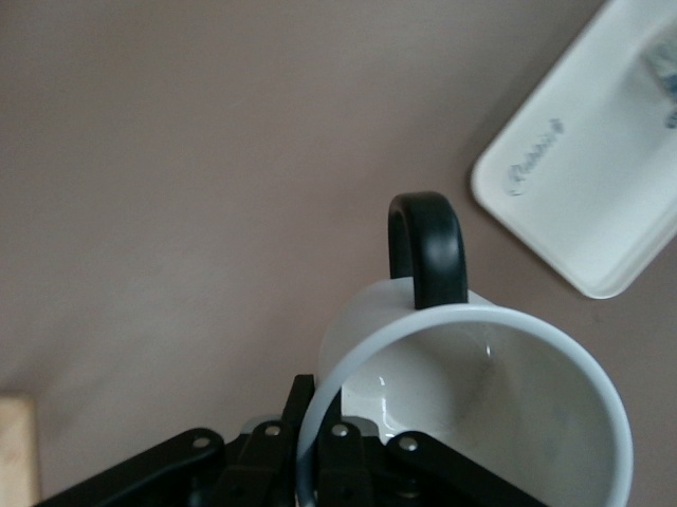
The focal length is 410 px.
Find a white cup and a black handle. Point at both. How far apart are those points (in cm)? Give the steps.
White cup: pixel (476, 391), depth ≈ 19.8 cm
Black handle: pixel (427, 248), depth ≈ 12.0 cm
Difference in the image plane ≈ 7.9 cm
Depth difference = 19.8 - 12.0 = 7.8 cm
Straight-line distance = √(difference in the image plane² + depth difference²) = √(7.9² + 7.8²) = 11.1 cm
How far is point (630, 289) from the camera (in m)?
0.46
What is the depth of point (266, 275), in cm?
42.7
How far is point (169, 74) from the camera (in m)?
0.39
